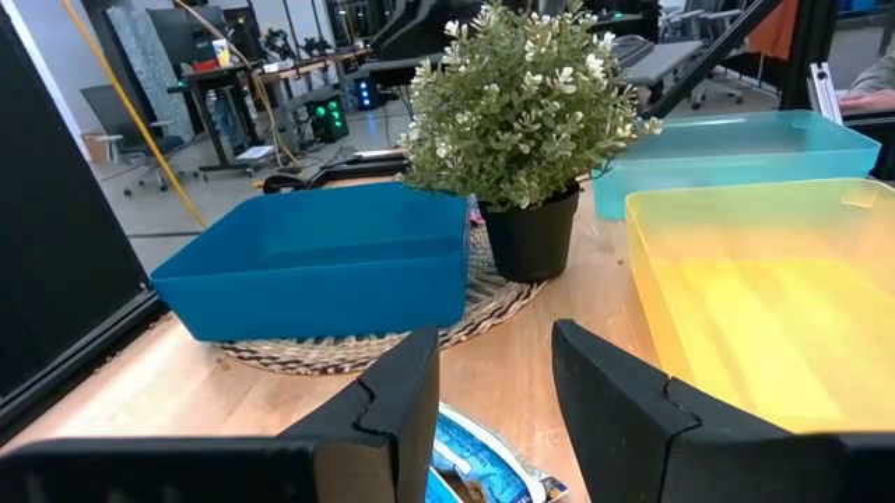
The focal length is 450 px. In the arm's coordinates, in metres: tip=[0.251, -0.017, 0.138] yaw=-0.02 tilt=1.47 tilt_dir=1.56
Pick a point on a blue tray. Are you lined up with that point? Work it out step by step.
Blue tray: at (256, 281)
Where the gripper would land, going straight down: below the picture
Offset right in the picture ~ -0.168 m
Offset up in the picture ~ 0.207 m
Picture right, in the arm's axes = (cos(yaw), sin(yaw)) = (cos(-0.02), sin(-0.02)) = (1.000, -0.020)
Picture up, in the arm's axes = (-sin(yaw), cos(yaw)) = (0.020, 1.000)
Move = offset right * picture right + offset up * picture up = -0.168 * (1.000, -0.020) + 0.207 * (0.020, 1.000) = (-0.164, 0.210) m
New position = tip + move = (0.251, -0.017) + (-0.164, 0.210) = (0.087, 0.193) m
Distance to move = sqrt((-0.164)**2 + 0.210**2) = 0.266 m
Lined up (within 0.02 m)? 0.266 >= 0.02, so no
